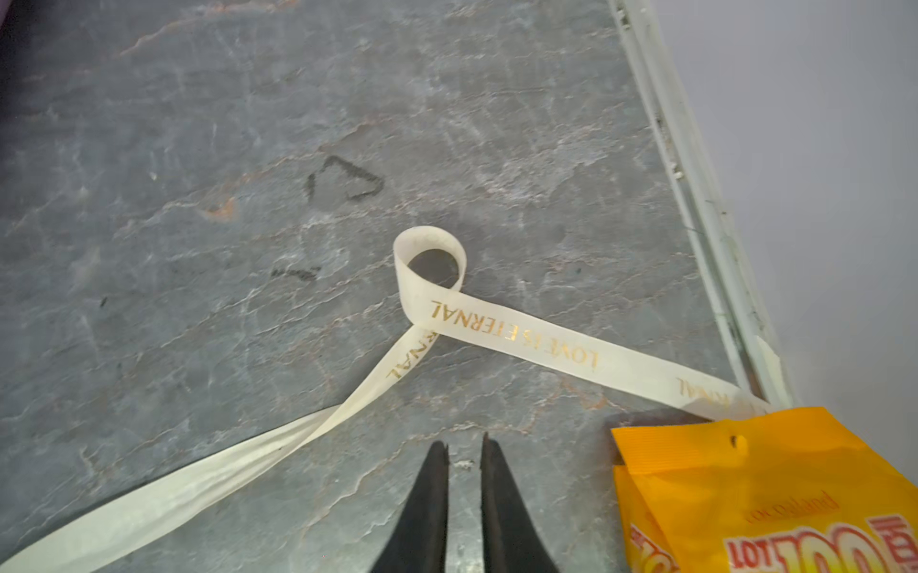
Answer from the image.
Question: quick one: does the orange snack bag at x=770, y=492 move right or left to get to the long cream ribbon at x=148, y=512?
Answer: left

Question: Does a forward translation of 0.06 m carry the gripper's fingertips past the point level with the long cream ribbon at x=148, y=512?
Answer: yes

